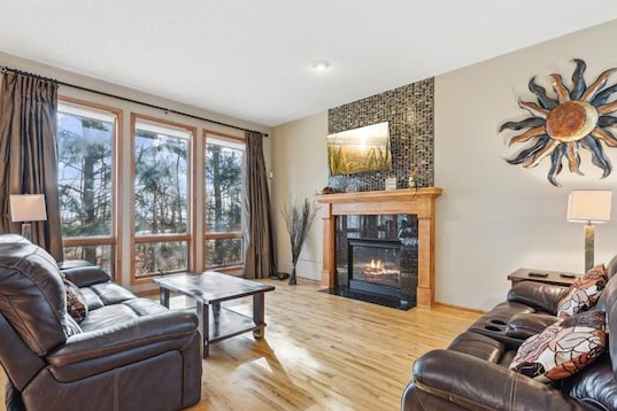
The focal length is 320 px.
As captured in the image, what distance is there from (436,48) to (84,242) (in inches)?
179

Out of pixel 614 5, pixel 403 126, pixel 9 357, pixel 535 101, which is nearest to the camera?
pixel 9 357

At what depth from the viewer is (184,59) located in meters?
3.41

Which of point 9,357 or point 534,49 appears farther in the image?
point 534,49

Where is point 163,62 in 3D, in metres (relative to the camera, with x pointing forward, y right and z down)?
(3.49, -1.57, -1.55)

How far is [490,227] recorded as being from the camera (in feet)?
11.1

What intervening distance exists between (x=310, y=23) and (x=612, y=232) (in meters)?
3.21

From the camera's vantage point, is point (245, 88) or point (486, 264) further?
point (245, 88)

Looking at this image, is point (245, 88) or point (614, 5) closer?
point (614, 5)

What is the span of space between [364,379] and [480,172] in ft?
8.40

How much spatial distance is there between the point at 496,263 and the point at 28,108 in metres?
5.26

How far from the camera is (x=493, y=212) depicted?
3372 millimetres

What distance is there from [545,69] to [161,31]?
12.0 feet

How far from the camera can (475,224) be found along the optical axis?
11.5ft

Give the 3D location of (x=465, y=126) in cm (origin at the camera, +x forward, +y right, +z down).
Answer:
(358, 180, -89)

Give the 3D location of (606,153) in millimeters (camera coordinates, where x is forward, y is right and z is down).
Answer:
(2755, 2640, -461)

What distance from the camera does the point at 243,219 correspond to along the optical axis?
556 cm

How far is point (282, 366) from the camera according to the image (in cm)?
230

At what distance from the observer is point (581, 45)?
2877 millimetres

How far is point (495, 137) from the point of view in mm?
3363

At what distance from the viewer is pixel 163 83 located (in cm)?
404

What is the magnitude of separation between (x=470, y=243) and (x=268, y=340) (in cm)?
244

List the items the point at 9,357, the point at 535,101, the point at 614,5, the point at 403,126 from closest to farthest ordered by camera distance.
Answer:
the point at 9,357 → the point at 614,5 → the point at 535,101 → the point at 403,126
